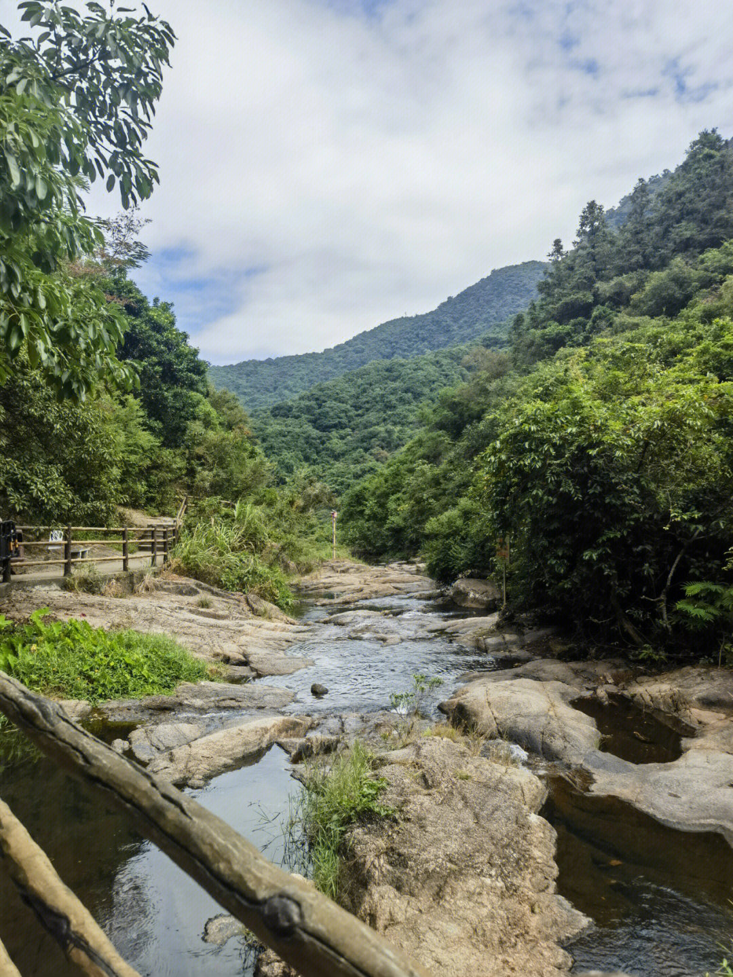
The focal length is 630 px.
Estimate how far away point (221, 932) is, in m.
3.99
